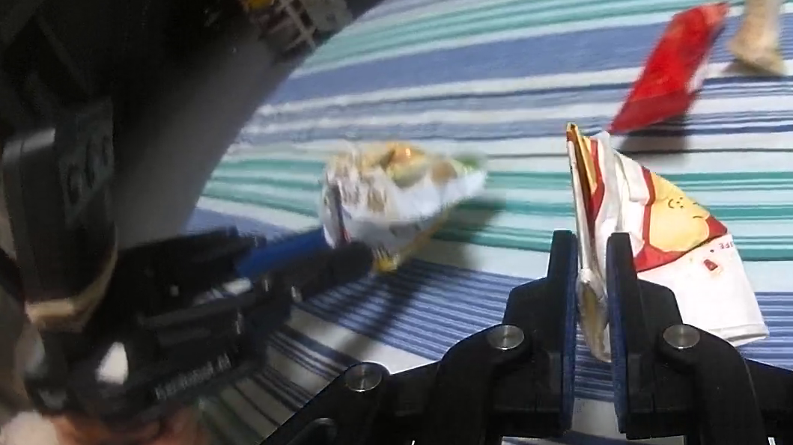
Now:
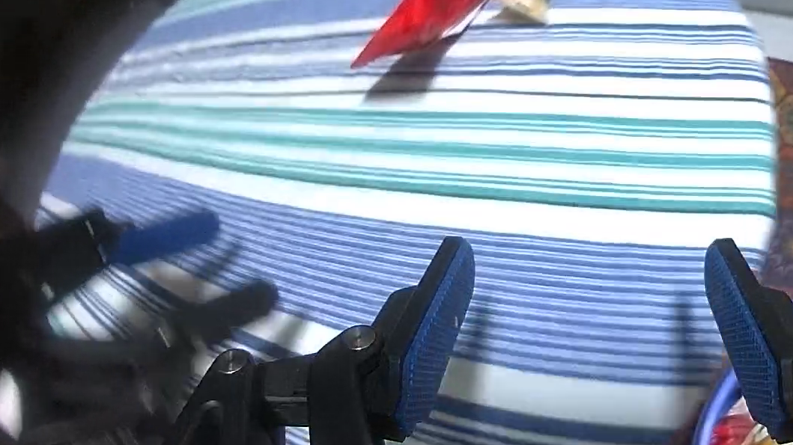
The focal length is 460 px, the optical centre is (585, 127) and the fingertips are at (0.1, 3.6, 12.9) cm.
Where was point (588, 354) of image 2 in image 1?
out of view
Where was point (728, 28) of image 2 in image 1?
out of view
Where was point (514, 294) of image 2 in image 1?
out of view
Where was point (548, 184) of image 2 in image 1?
out of view
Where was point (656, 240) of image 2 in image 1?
out of view
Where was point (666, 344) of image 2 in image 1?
out of view
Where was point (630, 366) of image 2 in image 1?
out of view
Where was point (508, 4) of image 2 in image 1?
[745, 58]
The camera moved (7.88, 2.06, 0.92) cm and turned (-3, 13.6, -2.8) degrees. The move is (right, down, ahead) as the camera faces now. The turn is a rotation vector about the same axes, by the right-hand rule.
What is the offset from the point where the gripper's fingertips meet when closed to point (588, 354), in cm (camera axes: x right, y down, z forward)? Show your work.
In image 1: out of view, so can't triangulate
Depth by eye: about 14.3 cm
Right of the camera: about 0.1 cm
Down from the camera: about 7.8 cm
From the fingertips = (right, down, depth) - fingertips = (0.1, 7.8, 14.3) - (0.1, 3.6, 12.9) = (0.0, 4.2, 1.4) cm
If I closed now, would that point be between the fingertips? no
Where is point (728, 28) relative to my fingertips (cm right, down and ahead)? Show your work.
In image 1: out of view, so can't triangulate
Depth by eye: about 24.9 cm
Right of the camera: about 8.2 cm
Down from the camera: about -5.6 cm
From the fingertips = (right, down, depth) - fingertips = (8.2, -5.6, 24.9) - (0.1, 3.6, 12.9) = (8.1, -9.2, 12.0) cm
If I closed now, would that point be between the fingertips? no
